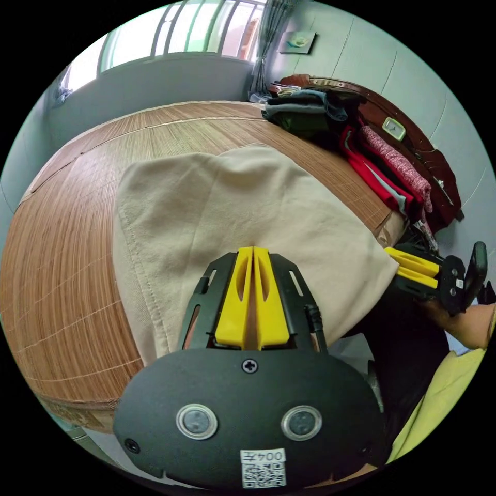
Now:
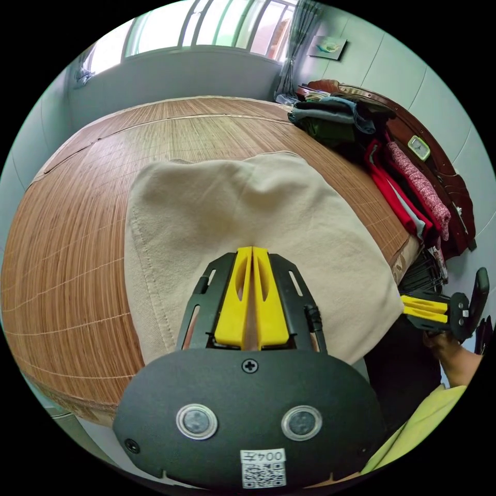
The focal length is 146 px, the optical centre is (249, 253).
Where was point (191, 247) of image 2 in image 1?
[174, 228]
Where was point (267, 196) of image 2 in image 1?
[241, 181]
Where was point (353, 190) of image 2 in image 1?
[329, 174]
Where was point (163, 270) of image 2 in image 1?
[150, 248]
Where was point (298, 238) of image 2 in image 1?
[273, 213]
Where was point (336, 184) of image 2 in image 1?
[310, 169]
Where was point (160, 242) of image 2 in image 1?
[146, 226]
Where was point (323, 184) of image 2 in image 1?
[293, 166]
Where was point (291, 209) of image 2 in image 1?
[263, 190]
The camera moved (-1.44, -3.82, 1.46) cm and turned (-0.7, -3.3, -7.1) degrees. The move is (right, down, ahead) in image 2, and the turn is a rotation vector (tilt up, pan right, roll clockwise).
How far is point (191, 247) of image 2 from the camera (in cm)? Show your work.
Same point in image 1: (174, 228)
Lens distortion: too large to triangulate
Estimated depth ≈ 16.0 cm
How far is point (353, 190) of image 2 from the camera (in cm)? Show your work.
Same point in image 1: (329, 174)
Lens distortion: too large to triangulate
Estimated depth ≈ 43.5 cm
